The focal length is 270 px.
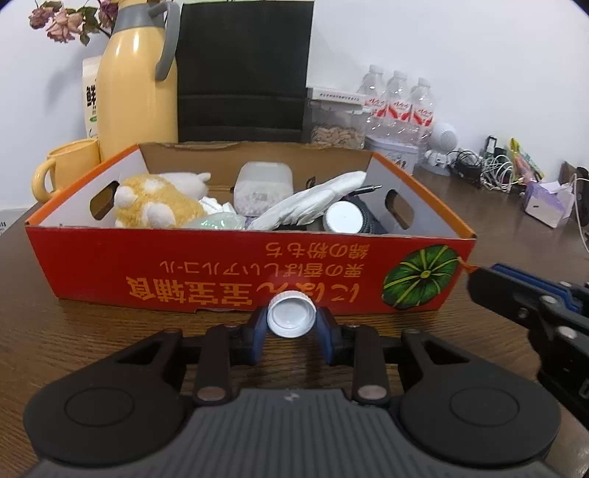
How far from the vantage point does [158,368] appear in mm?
67

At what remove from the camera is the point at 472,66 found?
499mm

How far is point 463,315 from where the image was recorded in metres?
0.198

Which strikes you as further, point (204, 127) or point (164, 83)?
point (204, 127)

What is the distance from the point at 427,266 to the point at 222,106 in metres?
0.452

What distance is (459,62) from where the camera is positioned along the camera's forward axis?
0.496 metres

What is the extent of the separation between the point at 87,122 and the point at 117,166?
9.69 inches

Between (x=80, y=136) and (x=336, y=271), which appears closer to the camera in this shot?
(x=336, y=271)

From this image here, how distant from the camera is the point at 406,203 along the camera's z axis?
0.273 metres

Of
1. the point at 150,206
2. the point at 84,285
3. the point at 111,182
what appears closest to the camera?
the point at 84,285

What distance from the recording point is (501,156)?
57.3cm

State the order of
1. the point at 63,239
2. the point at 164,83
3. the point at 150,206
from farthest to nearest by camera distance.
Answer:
the point at 164,83
the point at 150,206
the point at 63,239

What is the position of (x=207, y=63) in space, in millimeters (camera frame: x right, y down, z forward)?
(-156, -337, 408)

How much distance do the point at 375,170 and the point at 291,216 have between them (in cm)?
19.4

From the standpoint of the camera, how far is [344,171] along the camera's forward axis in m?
0.358

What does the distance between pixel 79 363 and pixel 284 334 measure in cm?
14.0

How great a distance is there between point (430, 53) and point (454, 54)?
7.5 centimetres

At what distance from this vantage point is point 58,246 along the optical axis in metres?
0.134

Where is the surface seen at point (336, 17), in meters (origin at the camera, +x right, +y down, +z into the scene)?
(0.098, -0.506, 0.448)

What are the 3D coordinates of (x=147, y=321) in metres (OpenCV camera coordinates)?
(-0.100, 0.052, 0.166)

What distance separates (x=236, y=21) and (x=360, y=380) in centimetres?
55.2

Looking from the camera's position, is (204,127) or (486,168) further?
(486,168)

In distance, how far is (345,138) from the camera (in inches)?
19.11
